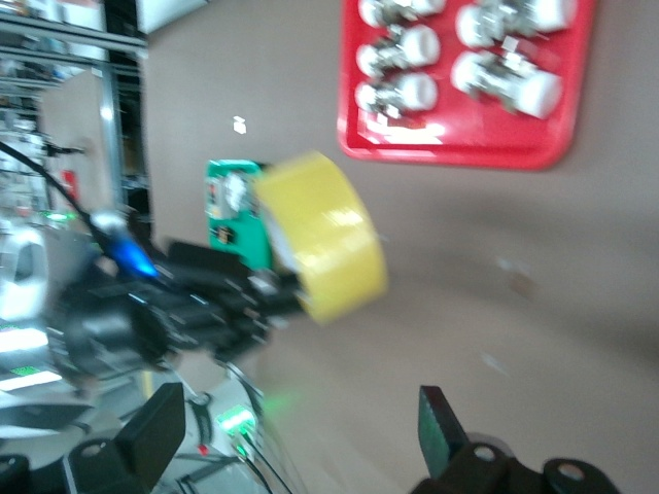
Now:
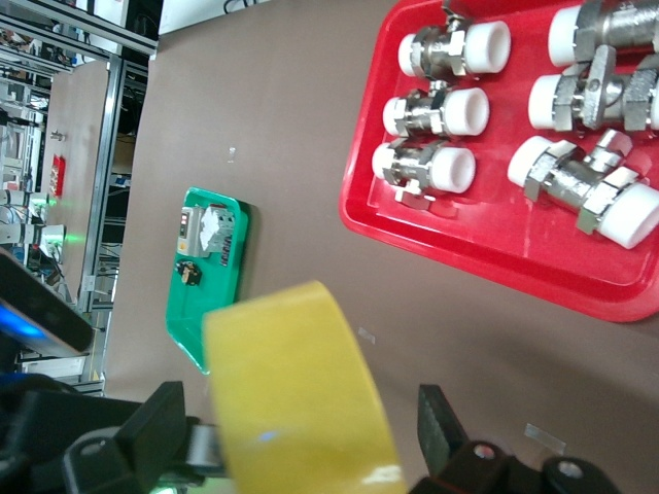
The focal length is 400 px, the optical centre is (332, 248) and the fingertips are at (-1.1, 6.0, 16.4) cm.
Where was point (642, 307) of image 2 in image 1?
[553, 154]
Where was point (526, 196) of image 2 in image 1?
[472, 99]
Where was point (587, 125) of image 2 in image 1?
[497, 38]
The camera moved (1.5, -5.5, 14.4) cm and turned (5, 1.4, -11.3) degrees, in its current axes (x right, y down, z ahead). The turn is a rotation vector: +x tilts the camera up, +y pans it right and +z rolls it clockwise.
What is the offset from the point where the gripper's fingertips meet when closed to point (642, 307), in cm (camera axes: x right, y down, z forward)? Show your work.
Same point in image 1: (553, 154)
Lens distortion: small
Without the rotation = (553, 154) rotated by (-5, -1.4, 11.3) degrees = (548, 234)
Shift in x = 548 − 642 = -94 px
Pixels from centre = 548 − 332 = 216 px
Depth = (focal length × move right − pixels from centre × move ahead) ÷ shift = (400 × 1.5 − 216 × 14.4) ÷ (-94) = (600 − 3110.4) ÷ (-94) = -2510.4 ÷ (-94) = 26.7 cm
Right of the camera ≈ 21.0 cm
Down from the camera ≈ 4.0 cm
From the fingertips = (right, down, depth) − fingertips = (21.0, 4.0, 26.7) − (-1.1, 6.0, 16.4) = (22.1, -2.0, 10.3) cm
Between the fingers? no
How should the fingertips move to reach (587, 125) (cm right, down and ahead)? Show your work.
Same point in image 1: (497, 38)
Lens distortion: small
Without the rotation = (497, 38) rotated by (-5, -1.4, 11.3) degrees = (513, 116)
Shift in x = 513 − 587 = -74 px
Pixels from centre = 513 − 332 = 181 px
Depth = (focal length × move right − pixels from centre × move ahead) ÷ shift = (400 × 1.5 − 181 × 14.4) ÷ (-74) = (600 − 2606.4) ÷ (-74) = -2006.4 ÷ (-74) = 27.1 cm
Right of the camera ≈ 17.5 cm
Down from the camera ≈ -8.5 cm
From the fingertips = (right, down, depth) − fingertips = (17.5, -8.5, 27.1) − (-1.1, 6.0, 16.4) = (18.6, -14.5, 10.7) cm
Between the fingers? no
